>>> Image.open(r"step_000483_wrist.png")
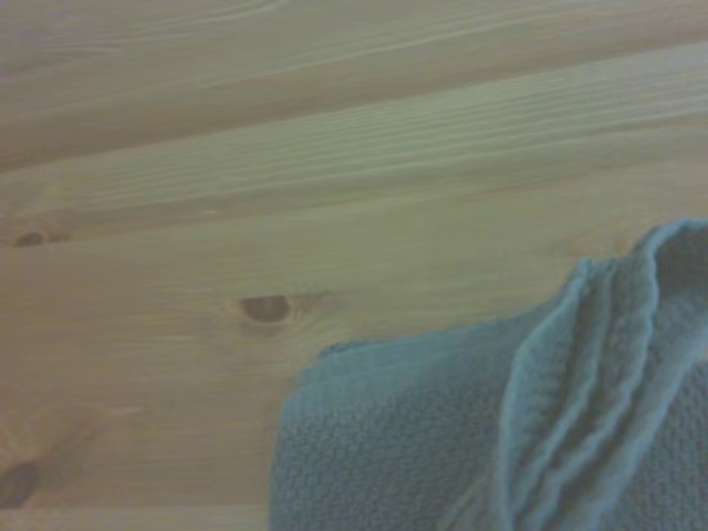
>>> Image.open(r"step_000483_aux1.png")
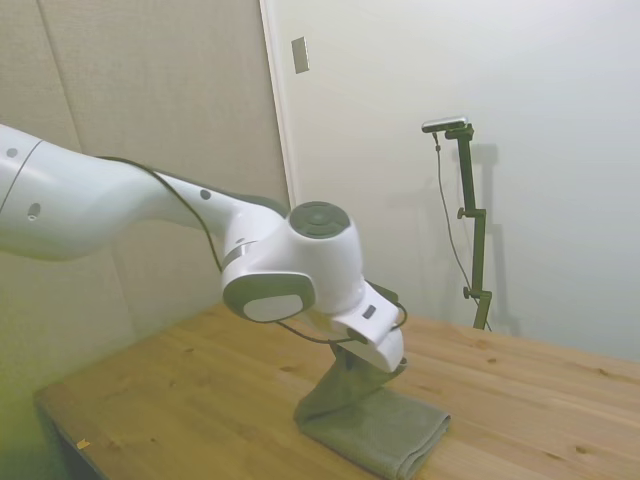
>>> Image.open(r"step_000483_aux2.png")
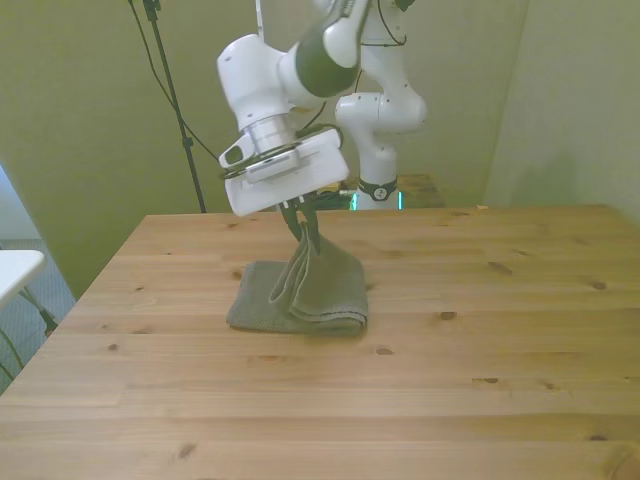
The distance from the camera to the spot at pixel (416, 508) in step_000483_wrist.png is 23 cm.
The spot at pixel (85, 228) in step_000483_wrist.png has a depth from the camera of 37 cm.
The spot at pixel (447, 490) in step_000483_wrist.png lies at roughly 22 cm from the camera.
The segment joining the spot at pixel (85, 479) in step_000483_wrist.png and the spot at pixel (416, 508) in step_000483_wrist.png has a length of 16 cm.
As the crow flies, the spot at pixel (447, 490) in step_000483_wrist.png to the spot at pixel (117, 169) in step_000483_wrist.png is 26 cm.
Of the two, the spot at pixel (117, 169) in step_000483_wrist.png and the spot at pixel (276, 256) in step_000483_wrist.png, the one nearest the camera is the spot at pixel (276, 256) in step_000483_wrist.png.
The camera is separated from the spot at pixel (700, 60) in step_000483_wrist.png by 30 cm.
